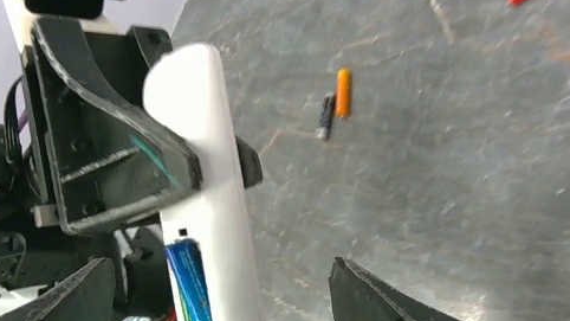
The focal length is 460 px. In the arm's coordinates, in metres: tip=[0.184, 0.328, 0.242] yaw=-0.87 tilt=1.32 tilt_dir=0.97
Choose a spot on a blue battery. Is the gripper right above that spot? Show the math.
Blue battery: at (183, 254)
Spot straight below the gripper: (475, 315)
Error right in the picture ≈ -0.024 m
Error up in the picture ≈ 0.010 m
Picture right, in the arm's axes = (cos(yaw), sin(yaw)) = (cos(-0.87), sin(-0.87)) = (0.645, -0.764)
Picture up, in the arm's axes = (-sin(yaw), cos(yaw)) = (0.764, 0.645)
Move = error right × picture right + error up × picture up = -0.024 × (0.645, -0.764) + 0.010 × (0.764, 0.645) = (-0.008, 0.025) m
New position = tip + move = (0.184, 0.328) + (-0.008, 0.025) = (0.176, 0.353) m
Length of the move = √((-0.008)² + 0.025²) = 0.026 m
Lined up (within 0.02 m)? 0.026 ≥ 0.02, so no
